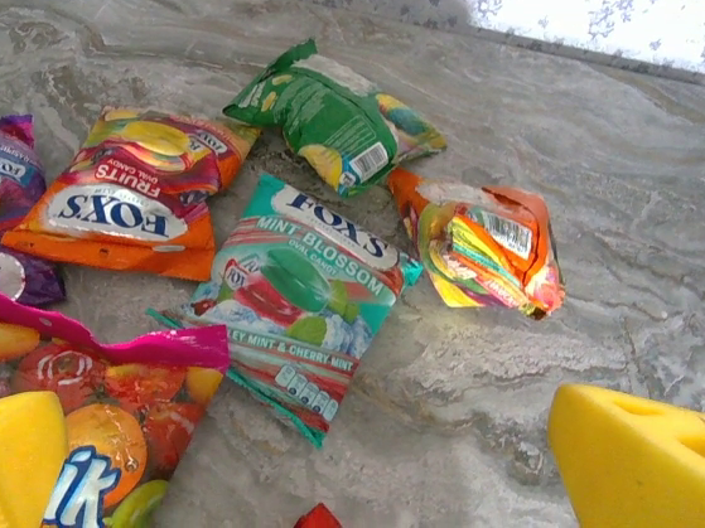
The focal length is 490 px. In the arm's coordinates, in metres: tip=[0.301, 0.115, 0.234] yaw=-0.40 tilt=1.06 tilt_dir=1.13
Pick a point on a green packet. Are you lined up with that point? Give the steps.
Green packet: at (333, 119)
Where the gripper would land if lowered vertically: (286, 515)
Offset right in the image ≈ 0.033 m
Offset up in the image ≈ 0.250 m
Image right, in the arm's axes = (cos(yaw), sin(yaw)) = (cos(-0.40), sin(-0.40)) = (0.921, -0.389)
Image up, in the arm's axes = (-sin(yaw), cos(yaw)) = (0.389, 0.921)
Move = offset right * image right + offset up * image up = 0.033 * (0.921, -0.389) + 0.250 * (0.389, 0.921) = (0.128, 0.217) m
New position = tip + move = (0.301, 0.115) + (0.128, 0.217) = (0.429, 0.332) m
Distance to move = sqrt(0.128^2 + 0.217^2) = 0.252 m
Lined up (within 0.02 m)? 0.252 >= 0.02, so no
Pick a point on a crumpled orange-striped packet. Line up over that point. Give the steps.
Crumpled orange-striped packet: at (484, 245)
Where the gripper would land if lowered vertically: (286, 515)
Offset right in the image ≈ 0.104 m
Offset up in the image ≈ 0.117 m
Image right, in the arm's axes = (cos(yaw), sin(yaw)) = (cos(-0.40), sin(-0.40)) = (0.921, -0.389)
Image up, in the arm's axes = (-sin(yaw), cos(yaw)) = (0.389, 0.921)
Move = offset right * image right + offset up * image up = 0.104 * (0.921, -0.389) + 0.117 * (0.389, 0.921) = (0.141, 0.067) m
New position = tip + move = (0.301, 0.115) + (0.141, 0.067) = (0.442, 0.182) m
Distance to move = sqrt(0.141^2 + 0.067^2) = 0.156 m
Lined up already (within 0.02 m)? 0.156 >= 0.02, so no
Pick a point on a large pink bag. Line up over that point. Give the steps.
Large pink bag: at (24, 377)
Where the gripper would land if lowered vertically: (286, 515)
Offset right in the image ≈ -0.133 m
Offset up in the image ≈ 0.057 m
Image right, in the arm's axes = (cos(yaw), sin(yaw)) = (cos(-0.40), sin(-0.40)) = (0.921, -0.389)
Image up, in the arm's axes = (-sin(yaw), cos(yaw)) = (0.389, 0.921)
Move = offset right * image right + offset up * image up = -0.133 * (0.921, -0.389) + 0.057 * (0.389, 0.921) = (-0.100, 0.104) m
New position = tip + move = (0.301, 0.115) + (-0.100, 0.104) = (0.201, 0.219) m
Distance to move = sqrt((-0.100)^2 + 0.104^2) = 0.144 m
Lined up already (within 0.02 m)? 0.144 >= 0.02, so no
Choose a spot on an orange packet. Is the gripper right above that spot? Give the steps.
Orange packet: at (138, 194)
Where the gripper would land if lowered vertically: (286, 515)
Offset right in the image ≈ -0.101 m
Offset up in the image ≈ 0.187 m
Image right, in the arm's axes = (cos(yaw), sin(yaw)) = (cos(-0.40), sin(-0.40)) = (0.921, -0.389)
Image up, in the arm's axes = (-sin(yaw), cos(yaw)) = (0.389, 0.921)
Move = offset right * image right + offset up * image up = -0.101 * (0.921, -0.389) + 0.187 * (0.389, 0.921) = (-0.020, 0.212) m
New position = tip + move = (0.301, 0.115) + (-0.020, 0.212) = (0.281, 0.327) m
Distance to move = sqrt((-0.020)^2 + 0.212^2) = 0.213 m
Lined up (within 0.02 m)? 0.213 >= 0.02, so no
